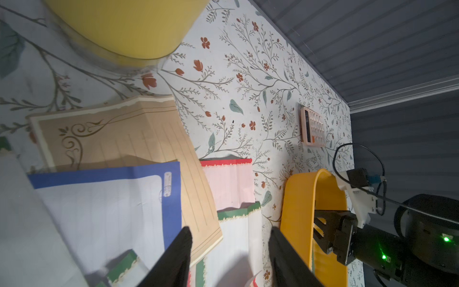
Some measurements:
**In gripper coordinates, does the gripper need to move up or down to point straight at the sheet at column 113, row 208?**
down

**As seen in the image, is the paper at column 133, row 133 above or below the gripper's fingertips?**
above

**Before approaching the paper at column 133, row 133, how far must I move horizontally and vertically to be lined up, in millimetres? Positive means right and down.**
(-93, -26)

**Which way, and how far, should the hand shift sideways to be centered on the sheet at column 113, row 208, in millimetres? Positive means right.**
-100

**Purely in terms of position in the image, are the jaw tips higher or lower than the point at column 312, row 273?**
higher

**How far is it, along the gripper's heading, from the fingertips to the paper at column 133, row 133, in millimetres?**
82

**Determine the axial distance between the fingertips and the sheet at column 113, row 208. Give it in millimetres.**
38

